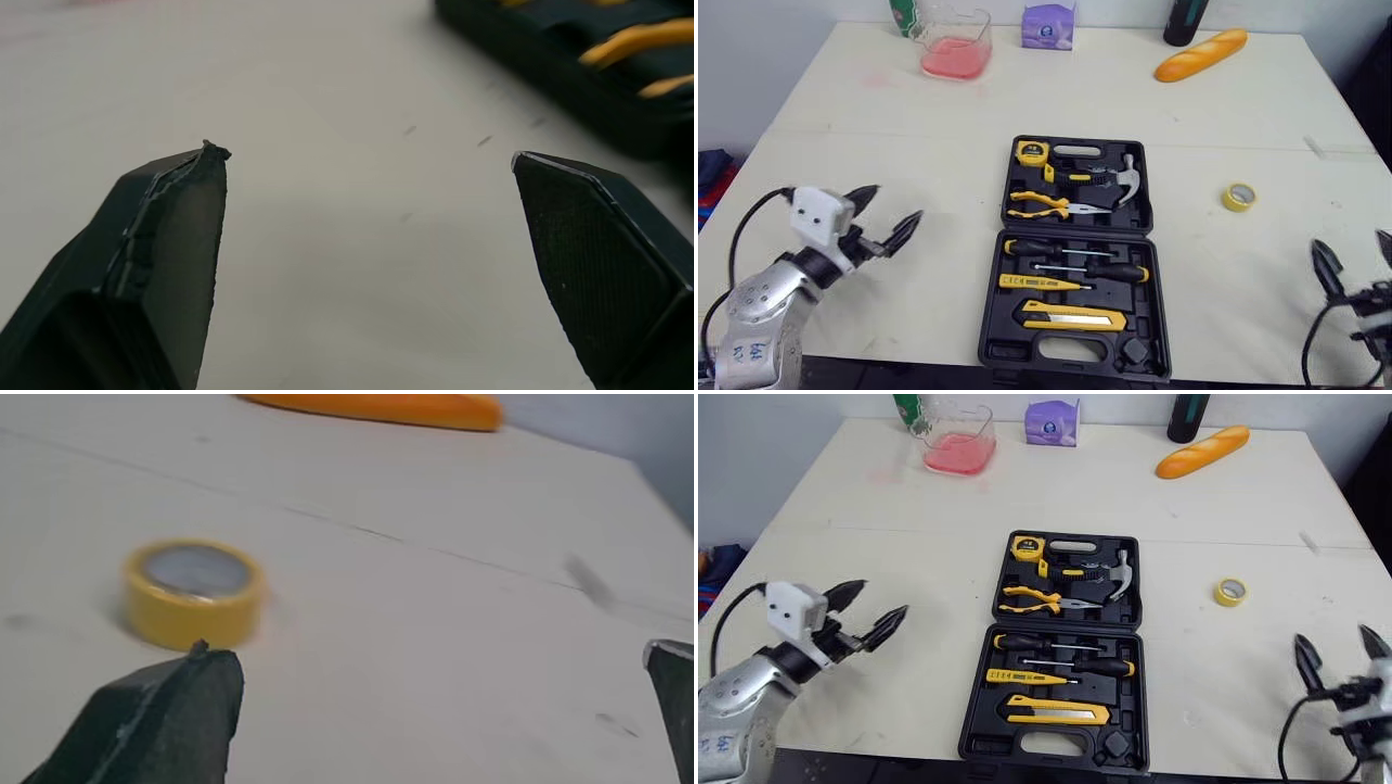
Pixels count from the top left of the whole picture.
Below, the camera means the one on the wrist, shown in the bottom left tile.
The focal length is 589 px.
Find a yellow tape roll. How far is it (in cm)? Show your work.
Location: (194, 590)
Endpoints: (126, 598), (264, 591)
Size in pixels = √((264 − 126)² + (598 − 591)²) = 138 px
Real size ≈ 4.7 cm
Distance = focal length × real size ÷ size in pixels = 589 × 4.7 ÷ 138 = 20.1 cm
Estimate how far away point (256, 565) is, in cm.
23.3
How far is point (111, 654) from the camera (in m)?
0.197
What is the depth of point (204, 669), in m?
0.081
